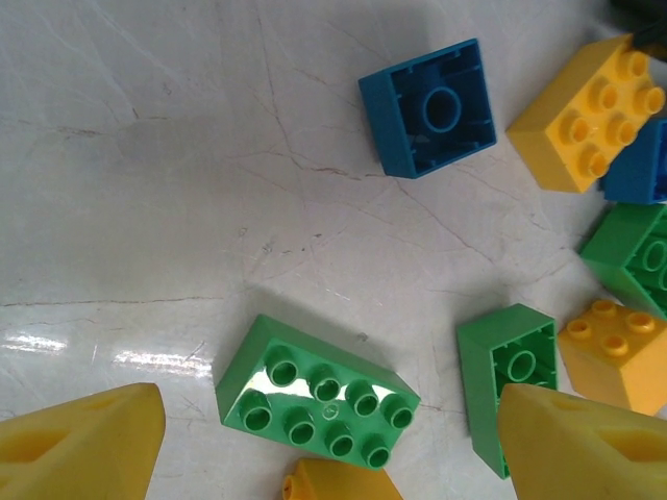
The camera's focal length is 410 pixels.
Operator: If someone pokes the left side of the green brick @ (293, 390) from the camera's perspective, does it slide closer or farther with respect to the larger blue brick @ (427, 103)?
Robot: closer
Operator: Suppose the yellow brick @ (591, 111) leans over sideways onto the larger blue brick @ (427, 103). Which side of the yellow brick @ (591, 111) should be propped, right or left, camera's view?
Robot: left
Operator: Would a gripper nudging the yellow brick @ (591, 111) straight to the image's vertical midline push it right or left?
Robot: left
